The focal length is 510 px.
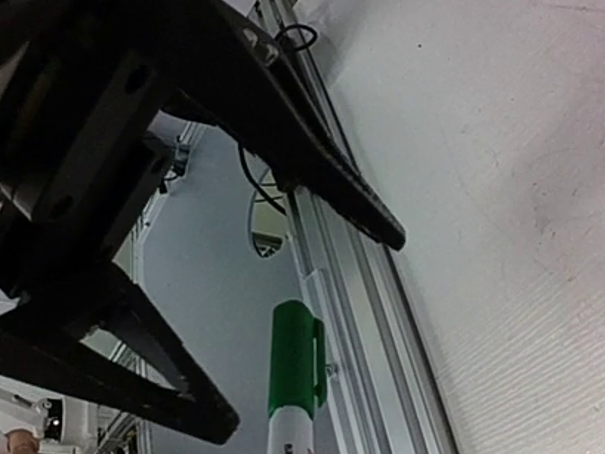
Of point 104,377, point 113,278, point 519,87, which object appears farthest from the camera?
point 519,87

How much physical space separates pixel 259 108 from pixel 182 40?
0.073 ft

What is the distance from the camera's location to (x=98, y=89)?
0.106 meters

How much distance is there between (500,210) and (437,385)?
114 mm

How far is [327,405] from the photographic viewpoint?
36.6 centimetres

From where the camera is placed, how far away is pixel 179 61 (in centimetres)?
10.2

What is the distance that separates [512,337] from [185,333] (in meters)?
0.469

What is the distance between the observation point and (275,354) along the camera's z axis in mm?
128

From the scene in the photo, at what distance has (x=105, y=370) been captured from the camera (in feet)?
0.447

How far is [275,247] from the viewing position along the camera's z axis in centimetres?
48.4

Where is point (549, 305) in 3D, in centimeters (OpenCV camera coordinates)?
(13.2, 4.1, 24.8)

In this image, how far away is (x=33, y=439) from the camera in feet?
2.927

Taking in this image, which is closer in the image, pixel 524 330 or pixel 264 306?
pixel 524 330

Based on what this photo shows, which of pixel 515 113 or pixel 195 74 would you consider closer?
pixel 195 74

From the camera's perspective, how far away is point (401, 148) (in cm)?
37.6

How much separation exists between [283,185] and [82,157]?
14.27 inches

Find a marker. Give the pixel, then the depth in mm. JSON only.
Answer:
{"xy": [292, 431], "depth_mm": 102}

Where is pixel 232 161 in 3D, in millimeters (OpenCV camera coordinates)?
(-85, -80, 617)
